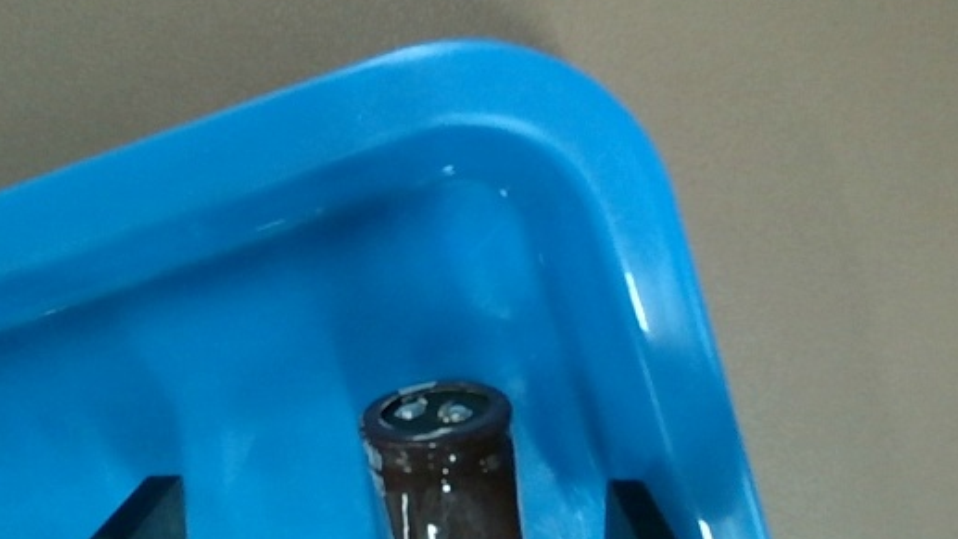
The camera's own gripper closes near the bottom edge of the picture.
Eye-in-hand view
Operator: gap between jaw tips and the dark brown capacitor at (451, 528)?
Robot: Approx. 3 cm.
